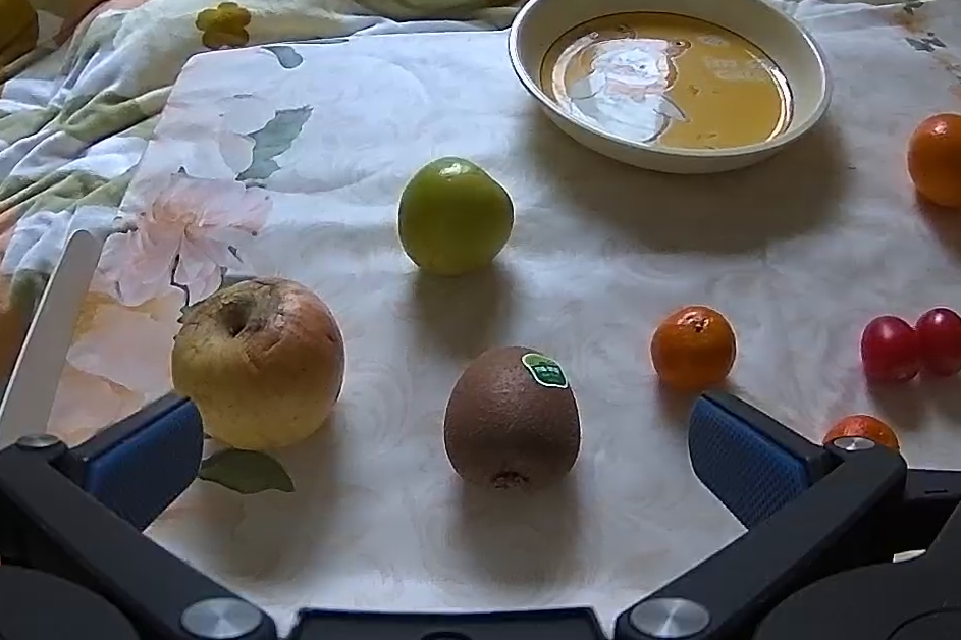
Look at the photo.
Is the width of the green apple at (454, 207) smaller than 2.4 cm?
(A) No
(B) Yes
(A) No
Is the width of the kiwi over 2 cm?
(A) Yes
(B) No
(A) Yes
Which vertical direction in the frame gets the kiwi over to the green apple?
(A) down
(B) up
(B) up
